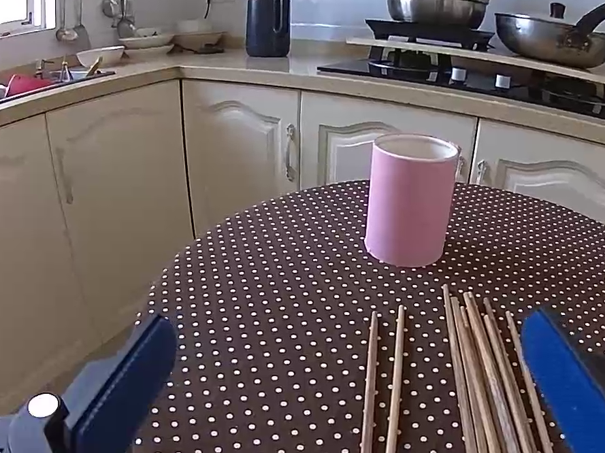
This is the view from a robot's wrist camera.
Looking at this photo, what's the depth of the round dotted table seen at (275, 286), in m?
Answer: 0.36m from the camera.
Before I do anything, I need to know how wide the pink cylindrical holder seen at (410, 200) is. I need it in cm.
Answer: Roughly 8cm.
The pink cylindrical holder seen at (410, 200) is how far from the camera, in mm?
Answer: Somewhere near 371mm.
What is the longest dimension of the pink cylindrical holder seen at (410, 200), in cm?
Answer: I'd put the pink cylindrical holder seen at (410, 200) at 14cm.
